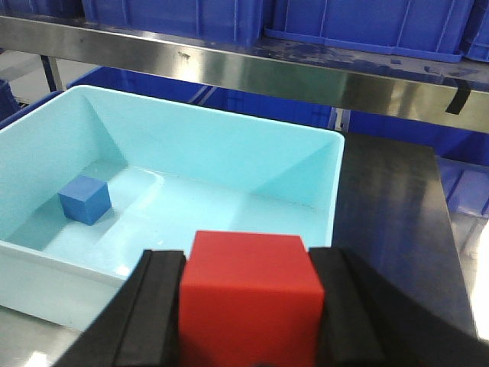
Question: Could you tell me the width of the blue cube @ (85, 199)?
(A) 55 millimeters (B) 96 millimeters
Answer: (A) 55 millimeters

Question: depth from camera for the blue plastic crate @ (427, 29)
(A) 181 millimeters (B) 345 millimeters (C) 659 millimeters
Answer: (C) 659 millimeters

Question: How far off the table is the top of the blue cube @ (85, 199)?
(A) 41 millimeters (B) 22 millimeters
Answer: (A) 41 millimeters

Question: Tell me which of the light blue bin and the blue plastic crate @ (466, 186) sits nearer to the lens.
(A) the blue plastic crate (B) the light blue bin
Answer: (B) the light blue bin

